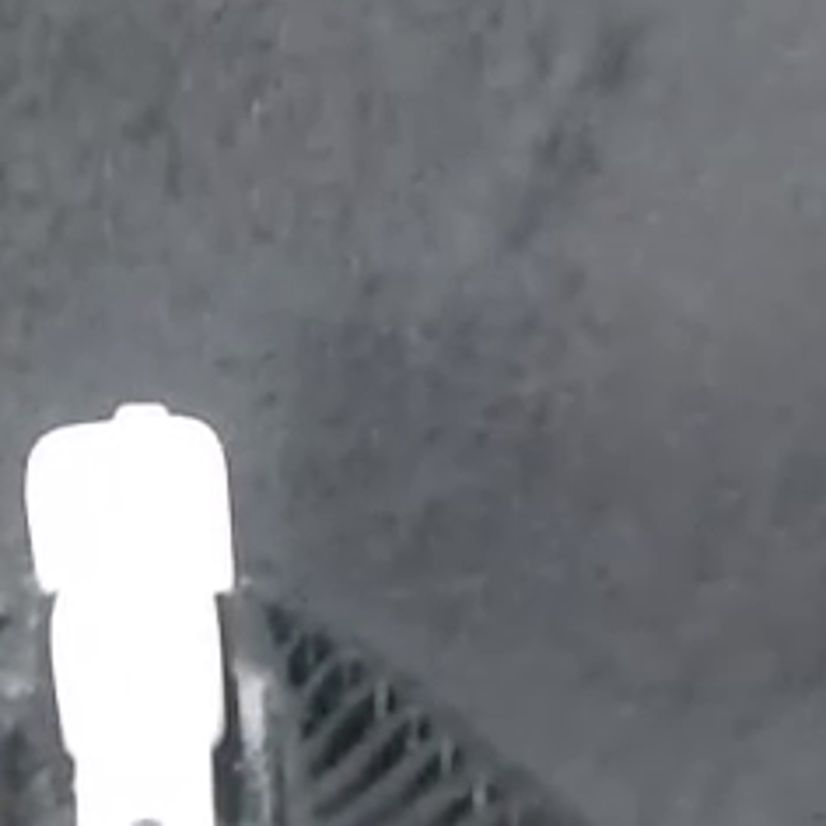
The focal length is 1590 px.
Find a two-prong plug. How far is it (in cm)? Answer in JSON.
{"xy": [127, 533], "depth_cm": 12.2}
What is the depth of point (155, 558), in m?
0.12
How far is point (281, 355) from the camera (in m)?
0.15
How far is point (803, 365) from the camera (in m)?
0.15
